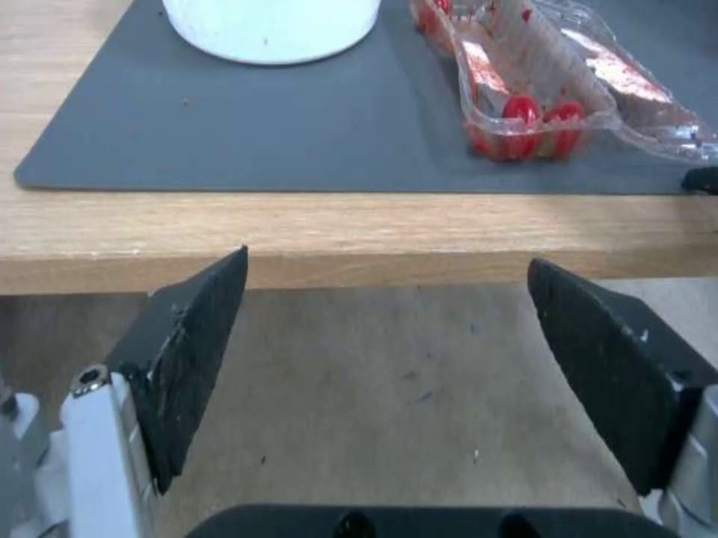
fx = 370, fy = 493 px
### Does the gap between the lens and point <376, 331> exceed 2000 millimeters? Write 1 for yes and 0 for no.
0

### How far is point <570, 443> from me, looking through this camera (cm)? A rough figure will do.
89 centimeters.

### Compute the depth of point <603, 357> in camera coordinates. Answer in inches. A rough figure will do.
4 inches.

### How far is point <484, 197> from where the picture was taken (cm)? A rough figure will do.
22 centimeters.

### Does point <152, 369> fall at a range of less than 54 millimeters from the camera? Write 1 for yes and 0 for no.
0

